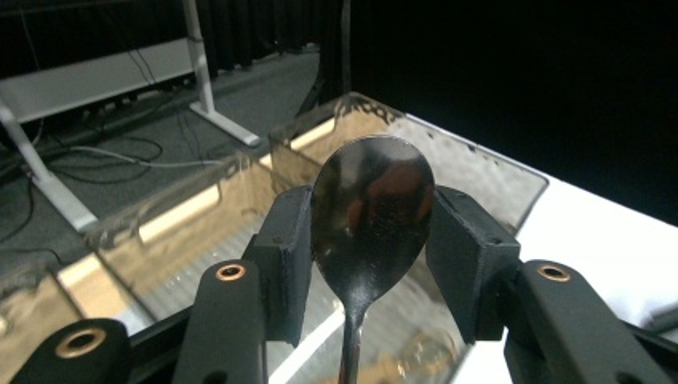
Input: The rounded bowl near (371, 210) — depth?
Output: Estimated at 9.5 centimeters.
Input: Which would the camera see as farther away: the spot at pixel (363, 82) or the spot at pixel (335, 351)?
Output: It's the spot at pixel (363, 82).
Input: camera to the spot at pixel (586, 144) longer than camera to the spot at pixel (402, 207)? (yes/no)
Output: Yes
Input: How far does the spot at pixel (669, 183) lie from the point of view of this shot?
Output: 73.8 centimeters from the camera.
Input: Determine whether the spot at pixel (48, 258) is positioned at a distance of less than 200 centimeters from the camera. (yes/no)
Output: Yes
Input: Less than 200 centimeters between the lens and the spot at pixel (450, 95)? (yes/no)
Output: Yes
